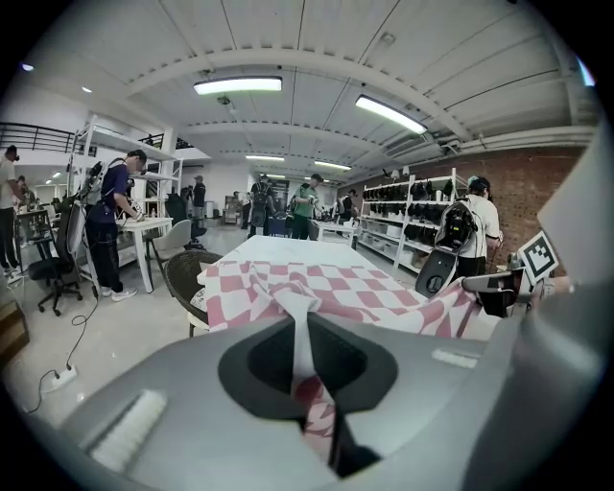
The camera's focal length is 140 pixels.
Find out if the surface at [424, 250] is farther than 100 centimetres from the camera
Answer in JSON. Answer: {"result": true}
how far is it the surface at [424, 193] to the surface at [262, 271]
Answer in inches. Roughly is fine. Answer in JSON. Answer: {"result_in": 122}
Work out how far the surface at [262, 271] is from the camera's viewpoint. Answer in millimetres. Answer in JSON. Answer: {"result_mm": 461}
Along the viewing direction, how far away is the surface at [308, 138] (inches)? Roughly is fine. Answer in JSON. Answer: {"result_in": 132}
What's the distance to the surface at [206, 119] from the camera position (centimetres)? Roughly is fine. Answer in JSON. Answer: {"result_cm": 228}
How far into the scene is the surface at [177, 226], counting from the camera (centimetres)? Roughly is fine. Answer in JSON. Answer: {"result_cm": 113}
